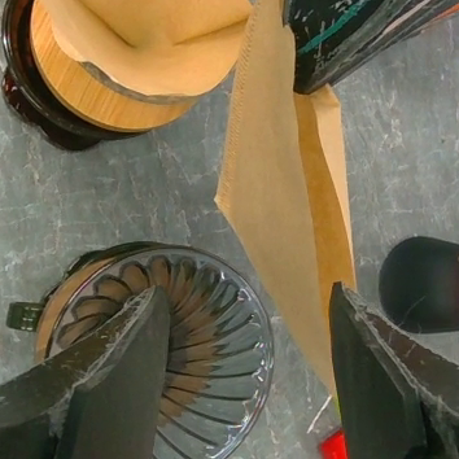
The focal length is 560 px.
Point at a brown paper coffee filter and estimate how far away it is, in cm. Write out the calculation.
Position in the image: (282, 197)
Edges: (218, 189), (345, 179)
Span in pixels = √((345 - 218)² + (189 - 179)²) = 127 px
True span ≈ 4.0 cm
Depth = focal length · true span / span in pixels = 560 · 4.0 / 127 = 17.6 cm
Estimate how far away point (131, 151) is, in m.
0.40
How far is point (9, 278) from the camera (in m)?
0.36
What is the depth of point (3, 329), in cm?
36.0
